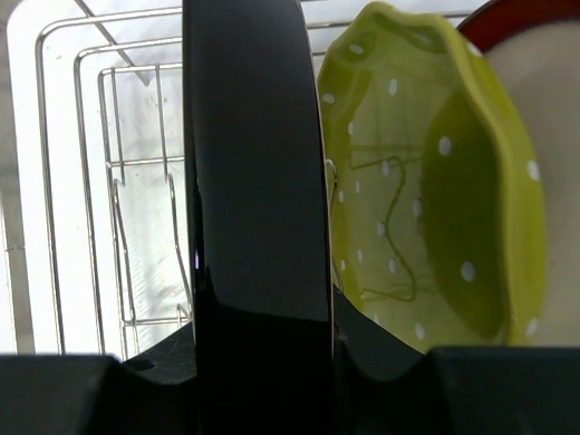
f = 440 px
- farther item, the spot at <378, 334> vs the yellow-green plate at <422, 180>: yellow-green plate at <422, 180>
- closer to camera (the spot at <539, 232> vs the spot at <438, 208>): spot at <539, 232>
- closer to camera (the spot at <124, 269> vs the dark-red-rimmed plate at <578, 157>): dark-red-rimmed plate at <578, 157>
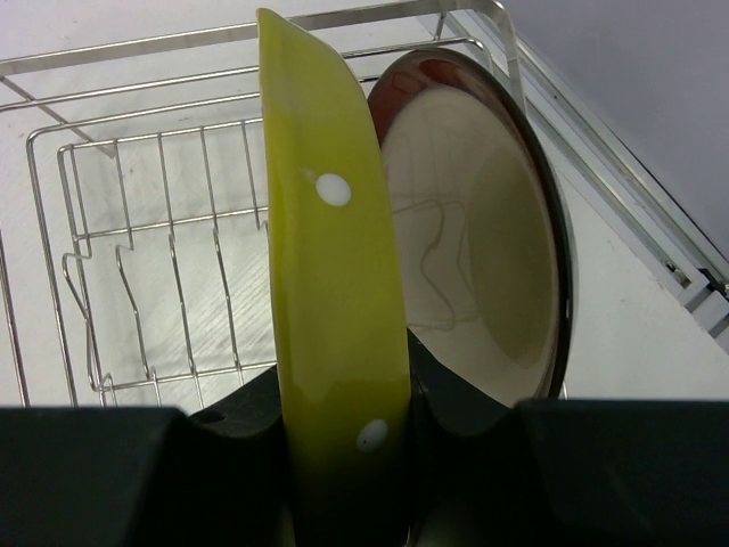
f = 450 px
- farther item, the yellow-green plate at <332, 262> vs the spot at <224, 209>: spot at <224, 209>
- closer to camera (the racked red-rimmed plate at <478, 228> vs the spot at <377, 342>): spot at <377, 342>
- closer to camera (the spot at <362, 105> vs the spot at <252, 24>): spot at <362, 105>
